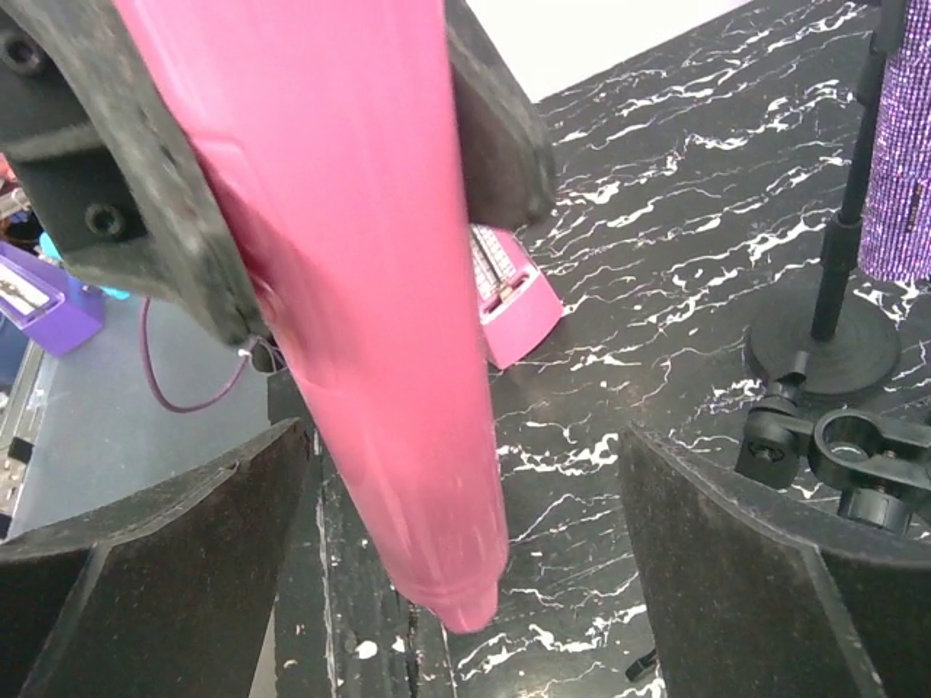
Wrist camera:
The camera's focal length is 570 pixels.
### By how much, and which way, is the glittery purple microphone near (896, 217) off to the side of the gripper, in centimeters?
21.2 right

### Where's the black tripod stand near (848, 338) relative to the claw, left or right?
right

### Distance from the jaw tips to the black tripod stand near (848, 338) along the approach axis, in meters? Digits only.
0.222

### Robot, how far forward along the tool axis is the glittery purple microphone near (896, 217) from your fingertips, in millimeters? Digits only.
150

